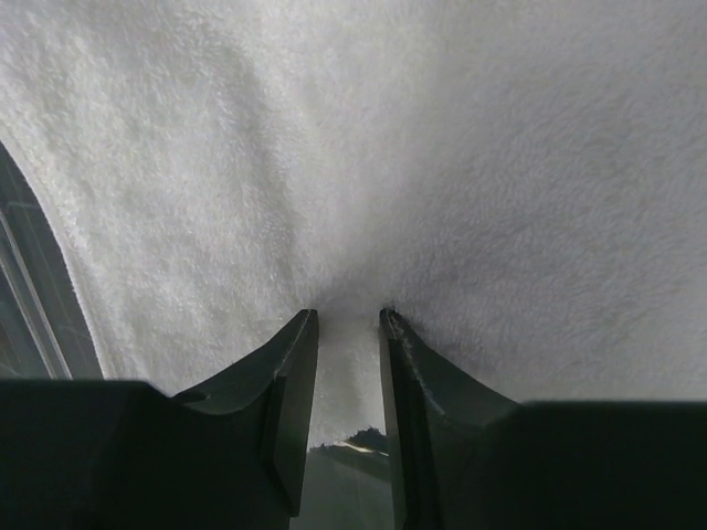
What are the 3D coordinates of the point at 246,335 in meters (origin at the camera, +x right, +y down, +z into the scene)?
(-0.044, 0.029, 0.177)

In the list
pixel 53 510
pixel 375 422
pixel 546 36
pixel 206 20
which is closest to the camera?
pixel 53 510

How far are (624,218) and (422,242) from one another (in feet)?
0.175

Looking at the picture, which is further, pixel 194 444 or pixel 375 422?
pixel 375 422

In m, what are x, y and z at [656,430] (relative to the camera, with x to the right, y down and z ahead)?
(0.023, 0.013, 0.032)

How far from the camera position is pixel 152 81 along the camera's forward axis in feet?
0.526

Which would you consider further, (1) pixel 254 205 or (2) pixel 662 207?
(1) pixel 254 205

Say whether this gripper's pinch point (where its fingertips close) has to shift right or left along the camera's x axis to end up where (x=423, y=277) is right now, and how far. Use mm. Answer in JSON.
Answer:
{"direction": "right", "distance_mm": 24}

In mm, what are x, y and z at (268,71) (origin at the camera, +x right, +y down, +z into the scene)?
(-29, -64, 143)

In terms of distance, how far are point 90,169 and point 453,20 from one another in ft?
0.526

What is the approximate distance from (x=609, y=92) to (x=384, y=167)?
0.060 m

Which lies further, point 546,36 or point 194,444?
point 546,36

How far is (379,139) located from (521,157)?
0.041 m

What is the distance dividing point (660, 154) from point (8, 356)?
0.632 meters

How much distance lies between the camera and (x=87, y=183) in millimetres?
188

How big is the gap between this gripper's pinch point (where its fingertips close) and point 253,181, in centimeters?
5.8

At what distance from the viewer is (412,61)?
118 millimetres

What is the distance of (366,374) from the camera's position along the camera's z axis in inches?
6.52

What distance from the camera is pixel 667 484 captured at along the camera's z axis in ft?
0.098

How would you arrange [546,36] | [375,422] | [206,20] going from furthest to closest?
1. [375,422]
2. [206,20]
3. [546,36]

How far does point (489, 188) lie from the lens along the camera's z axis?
119 millimetres

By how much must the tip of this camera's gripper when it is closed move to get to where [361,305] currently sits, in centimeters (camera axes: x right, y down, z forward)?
(0.5, -0.4, 0.2)

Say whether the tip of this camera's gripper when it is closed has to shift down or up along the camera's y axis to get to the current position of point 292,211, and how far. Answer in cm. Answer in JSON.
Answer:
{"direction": "up", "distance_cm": 3.7}

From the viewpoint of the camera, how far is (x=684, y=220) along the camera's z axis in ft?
0.346

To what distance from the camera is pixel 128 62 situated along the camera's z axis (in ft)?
0.532

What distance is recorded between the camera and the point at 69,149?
18.6cm

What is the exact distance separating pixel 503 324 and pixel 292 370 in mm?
71
